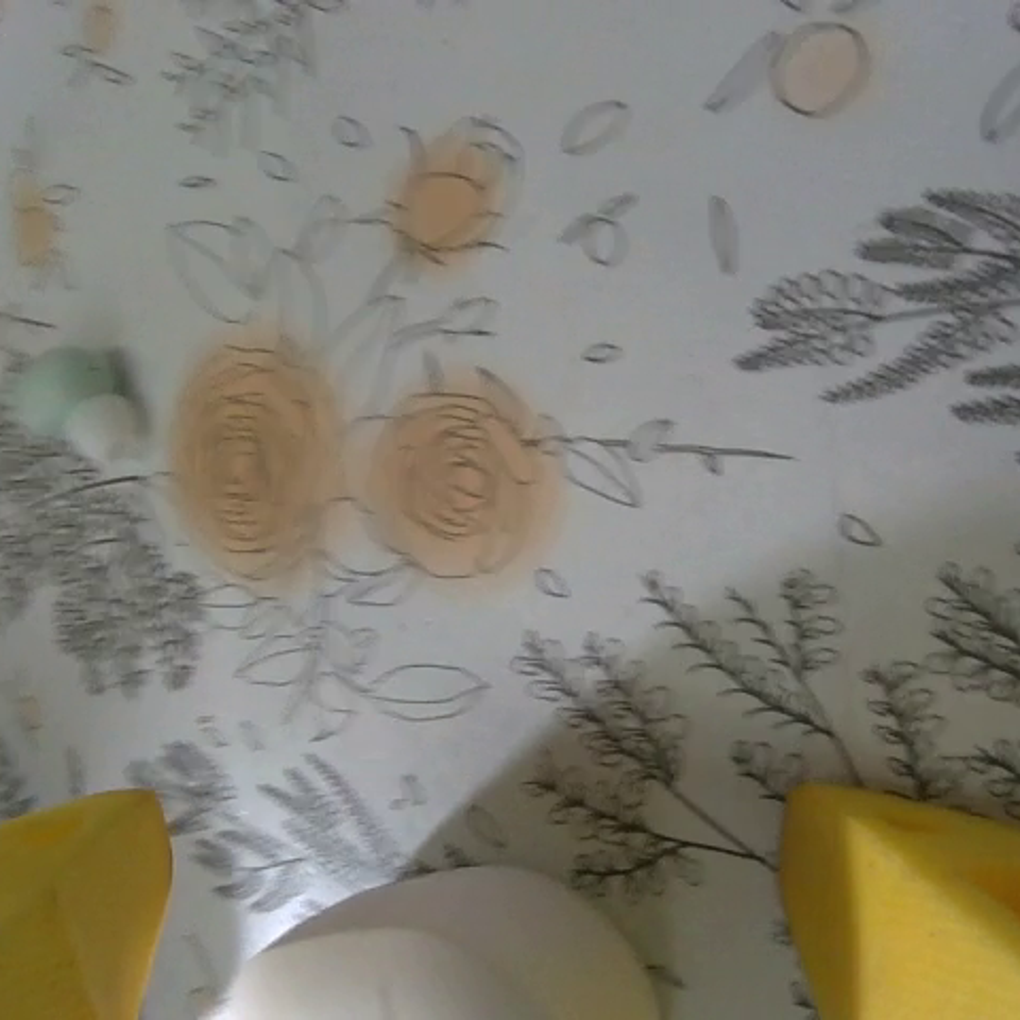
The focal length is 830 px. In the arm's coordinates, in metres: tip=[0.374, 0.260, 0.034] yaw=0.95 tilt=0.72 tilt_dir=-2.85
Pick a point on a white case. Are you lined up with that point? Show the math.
White case: pixel (451, 957)
Spot straight below the gripper: (561, 774)
Gap right in the image ≈ -0.003 m
Gap up in the image ≈ -0.016 m
Image right, in the arm's axes = (cos(yaw), sin(yaw)) = (cos(0.95), sin(0.95)) = (0.582, 0.813)
Image up, in the arm's axes = (-sin(yaw), cos(yaw)) = (-0.813, 0.582)
Move = gap right × image right + gap up × image up = -0.003 × (0.582, 0.813) + (-0.016) × (-0.813, 0.582) = (0.011, -0.012) m
New position = tip + move = (0.374, 0.260) + (0.011, -0.012) = (0.385, 0.248) m
Length of the move = √(0.011² + (-0.012)²) = 0.016 m
Lined up (within 0.02 m)? 0.016 < 0.02, so yes
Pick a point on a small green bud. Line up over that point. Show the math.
Small green bud: pixel (77, 394)
Spot straight below the gripper: (561, 774)
Gap right in the image ≈ -0.088 m
Gap up in the image ≈ 0.056 m
Image right, in the arm's axes = (cos(yaw), sin(yaw)) = (cos(0.95), sin(0.95)) = (0.582, 0.813)
Image up, in the arm's axes = (-sin(yaw), cos(yaw)) = (-0.813, 0.582)
Move = gap right × image right + gap up × image up = -0.088 × (0.582, 0.813) + 0.056 × (-0.813, 0.582) = (-0.097, -0.039) m
New position = tip + move = (0.374, 0.260) + (-0.097, -0.039) = (0.277, 0.221) m
Length of the move = √((-0.097)² + (-0.039)²) = 0.105 m
Lined up before the move (within 0.02 m)? 0.105 ≥ 0.02, so no
